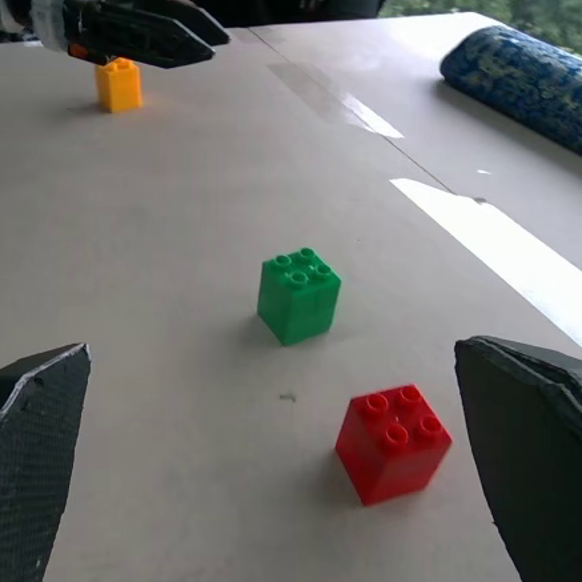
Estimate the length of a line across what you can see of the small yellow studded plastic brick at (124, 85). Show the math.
Real size: about 3.9 cm
Endpoints: (97, 87), (140, 84)
Size in the image = sqrt((140 - 97)^2 + (87 - 84)^2) = 43 px
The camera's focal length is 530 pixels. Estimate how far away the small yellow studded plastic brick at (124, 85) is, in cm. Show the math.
Depth = focal length * real size / size in the image = 530 * 3.9 / 43 = 48.1 cm
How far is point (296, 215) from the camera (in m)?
0.362
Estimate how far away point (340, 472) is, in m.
0.222
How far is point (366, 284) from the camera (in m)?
0.311
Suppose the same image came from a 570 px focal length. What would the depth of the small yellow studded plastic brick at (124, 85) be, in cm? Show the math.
Depth = focal length * real size / size in the image = 570 * 3.9 / 43 = 51.7 cm
